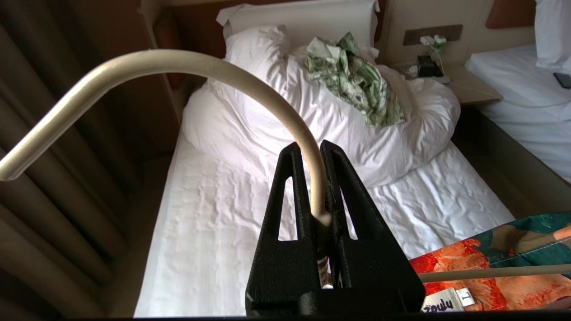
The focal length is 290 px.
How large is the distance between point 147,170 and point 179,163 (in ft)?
3.468

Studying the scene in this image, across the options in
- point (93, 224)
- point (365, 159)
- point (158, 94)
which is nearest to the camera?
point (365, 159)

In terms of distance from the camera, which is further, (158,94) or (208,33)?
(158,94)

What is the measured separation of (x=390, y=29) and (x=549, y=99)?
89.1 centimetres

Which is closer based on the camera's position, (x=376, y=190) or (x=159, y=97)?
(x=376, y=190)

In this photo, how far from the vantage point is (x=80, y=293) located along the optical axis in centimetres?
130.0

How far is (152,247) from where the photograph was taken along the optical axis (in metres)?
0.980

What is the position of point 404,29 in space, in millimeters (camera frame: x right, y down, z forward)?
(724, -800, 1793)

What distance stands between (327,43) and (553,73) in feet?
4.519

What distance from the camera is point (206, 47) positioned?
1.576 m

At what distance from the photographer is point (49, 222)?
125.0 cm

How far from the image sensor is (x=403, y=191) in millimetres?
1043

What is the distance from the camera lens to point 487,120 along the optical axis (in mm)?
1792

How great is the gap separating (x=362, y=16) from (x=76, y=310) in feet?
6.249

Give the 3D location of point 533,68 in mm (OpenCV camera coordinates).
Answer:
(1397, -519, 1654)

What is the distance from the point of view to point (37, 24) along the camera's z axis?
149.5 centimetres

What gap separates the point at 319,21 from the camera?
53.88 inches

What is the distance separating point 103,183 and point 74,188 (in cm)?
29.1

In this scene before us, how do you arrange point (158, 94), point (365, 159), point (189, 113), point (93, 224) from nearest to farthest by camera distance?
1. point (365, 159)
2. point (189, 113)
3. point (93, 224)
4. point (158, 94)

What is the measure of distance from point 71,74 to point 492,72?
2.438m

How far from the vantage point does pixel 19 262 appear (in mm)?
1077

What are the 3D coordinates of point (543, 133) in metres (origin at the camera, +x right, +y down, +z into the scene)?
(1.261, -0.130, 1.430)

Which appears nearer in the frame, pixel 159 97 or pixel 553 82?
pixel 553 82
